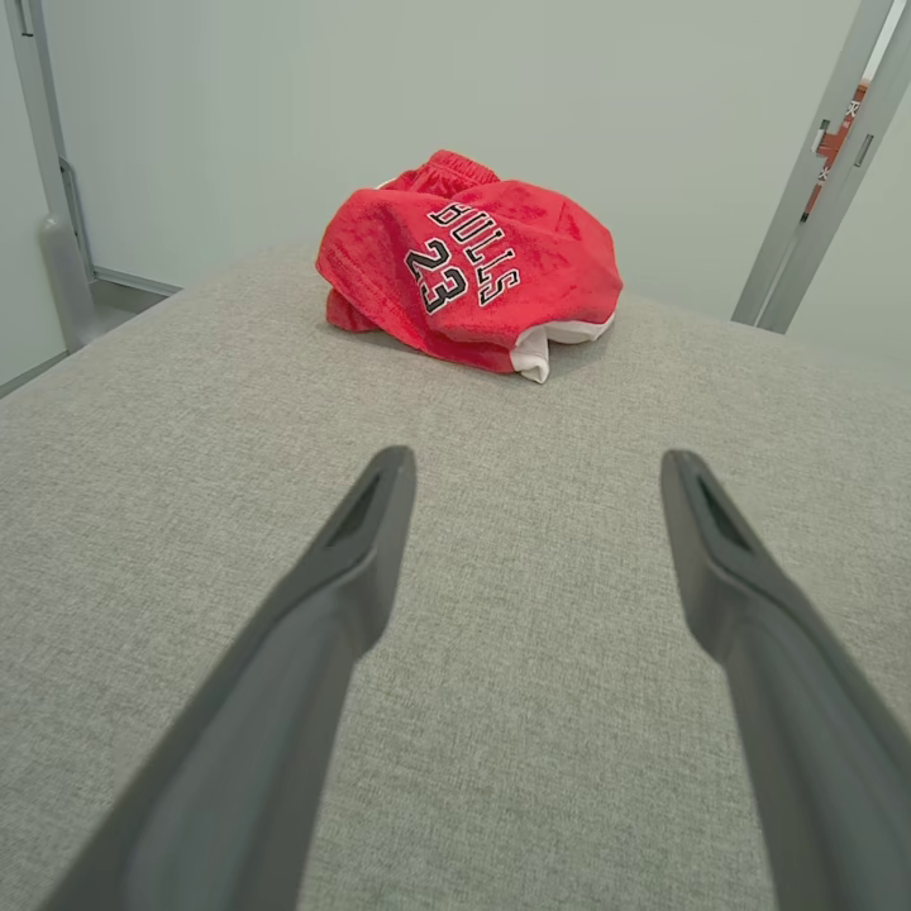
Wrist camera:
**Estimate the physical length of the crumpled garment at pixel [468, 278] from the picture.**
It's 0.172 meters long.

